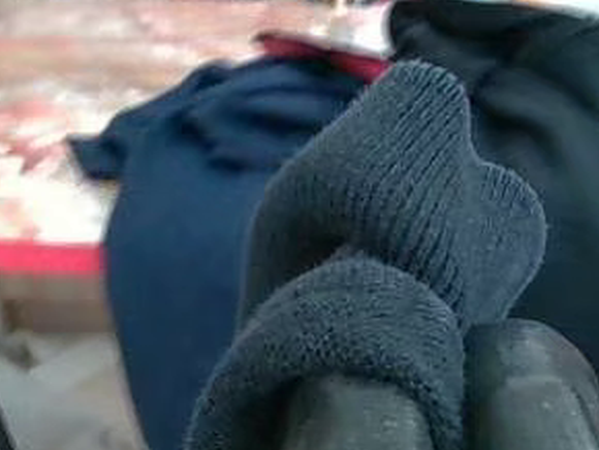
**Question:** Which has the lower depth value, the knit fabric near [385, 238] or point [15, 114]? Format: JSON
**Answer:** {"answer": "knit fabric near [385, 238]"}

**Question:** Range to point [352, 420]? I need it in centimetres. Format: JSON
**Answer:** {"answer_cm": 6.6}

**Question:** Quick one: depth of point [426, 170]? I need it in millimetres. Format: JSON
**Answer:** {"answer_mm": 91}

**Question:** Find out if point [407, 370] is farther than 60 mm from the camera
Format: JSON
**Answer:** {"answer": true}

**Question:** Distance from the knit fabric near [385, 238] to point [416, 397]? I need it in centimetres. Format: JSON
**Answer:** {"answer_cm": 2.1}

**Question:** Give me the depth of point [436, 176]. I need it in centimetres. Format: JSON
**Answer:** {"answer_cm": 9.1}

